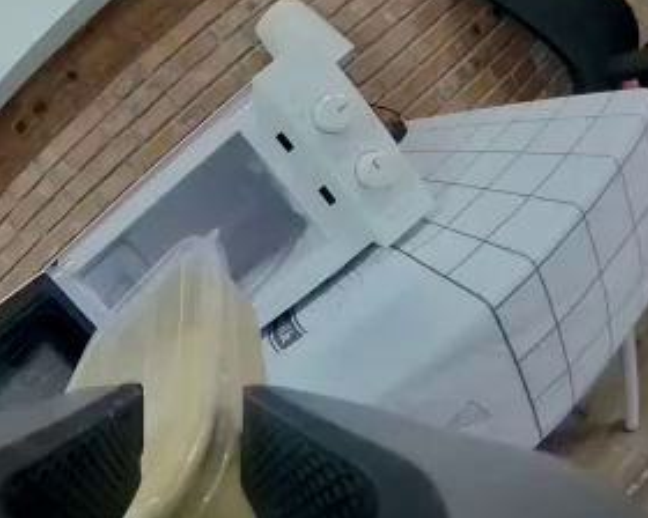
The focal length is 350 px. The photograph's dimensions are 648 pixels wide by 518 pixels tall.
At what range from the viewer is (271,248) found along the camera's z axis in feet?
1.73

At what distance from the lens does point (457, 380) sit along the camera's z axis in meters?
0.27

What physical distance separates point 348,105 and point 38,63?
755 mm

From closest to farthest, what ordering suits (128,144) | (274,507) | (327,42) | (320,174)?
(274,507) < (320,174) < (327,42) < (128,144)

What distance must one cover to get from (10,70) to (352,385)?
86.2 centimetres

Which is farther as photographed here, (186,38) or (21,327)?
(186,38)

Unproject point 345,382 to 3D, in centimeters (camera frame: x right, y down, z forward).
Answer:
(2.3, 11.2, 33.0)

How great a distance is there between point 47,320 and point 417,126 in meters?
0.76

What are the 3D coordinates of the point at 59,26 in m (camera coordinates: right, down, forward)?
(-0.527, -0.512, 0.502)

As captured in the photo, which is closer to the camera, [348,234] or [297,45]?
[297,45]

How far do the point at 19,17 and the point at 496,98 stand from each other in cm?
123.1

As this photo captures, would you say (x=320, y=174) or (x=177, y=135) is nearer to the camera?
(x=320, y=174)

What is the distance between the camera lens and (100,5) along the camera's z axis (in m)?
0.56

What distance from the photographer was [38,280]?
0.31 m

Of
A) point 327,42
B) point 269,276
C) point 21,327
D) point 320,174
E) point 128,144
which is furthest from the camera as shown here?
point 128,144

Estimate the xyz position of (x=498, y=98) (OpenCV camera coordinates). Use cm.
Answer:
(51.6, -42.6, 96.5)

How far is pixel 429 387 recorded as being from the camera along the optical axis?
277mm

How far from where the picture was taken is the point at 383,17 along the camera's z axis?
0.82 meters

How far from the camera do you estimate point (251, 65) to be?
0.76 metres

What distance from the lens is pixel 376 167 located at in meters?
0.38

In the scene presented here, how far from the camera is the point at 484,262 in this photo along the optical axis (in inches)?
13.19

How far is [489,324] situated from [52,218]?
0.93 metres

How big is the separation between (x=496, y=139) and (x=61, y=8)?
840mm
